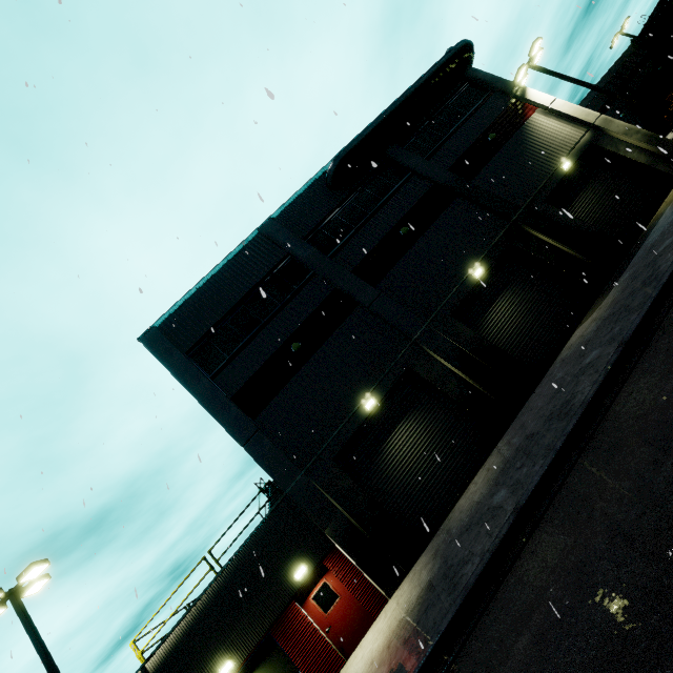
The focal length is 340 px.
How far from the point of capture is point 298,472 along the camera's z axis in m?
13.0

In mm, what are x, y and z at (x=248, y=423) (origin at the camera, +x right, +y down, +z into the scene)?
(-3627, 3583, 13898)

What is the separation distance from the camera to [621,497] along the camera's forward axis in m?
5.18

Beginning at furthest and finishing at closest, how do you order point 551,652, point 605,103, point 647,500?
1. point 605,103
2. point 647,500
3. point 551,652

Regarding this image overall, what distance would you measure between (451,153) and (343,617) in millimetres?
21858

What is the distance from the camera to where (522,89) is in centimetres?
1964

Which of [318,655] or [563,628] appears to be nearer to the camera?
[563,628]

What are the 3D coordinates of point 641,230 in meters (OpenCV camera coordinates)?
(14.50, -5.02, 15.98)

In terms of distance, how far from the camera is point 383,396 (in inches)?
549

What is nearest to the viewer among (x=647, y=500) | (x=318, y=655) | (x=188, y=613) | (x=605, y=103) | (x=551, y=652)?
(x=551, y=652)

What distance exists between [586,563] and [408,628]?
17.7 feet

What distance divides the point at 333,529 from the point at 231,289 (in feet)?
37.9

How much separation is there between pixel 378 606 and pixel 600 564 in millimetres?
9193

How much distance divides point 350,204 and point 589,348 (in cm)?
1284

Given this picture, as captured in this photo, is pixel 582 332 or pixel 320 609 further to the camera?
pixel 582 332

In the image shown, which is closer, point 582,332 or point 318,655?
point 318,655

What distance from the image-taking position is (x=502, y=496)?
866cm

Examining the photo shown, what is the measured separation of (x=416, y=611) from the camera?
334 inches

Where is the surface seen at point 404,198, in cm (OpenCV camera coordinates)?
(358, -731, 1778)

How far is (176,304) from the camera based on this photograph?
16.5 meters

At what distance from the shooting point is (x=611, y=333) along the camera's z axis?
32.1 ft

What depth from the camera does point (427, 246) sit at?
16500 mm

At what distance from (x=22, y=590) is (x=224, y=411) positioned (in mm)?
9090
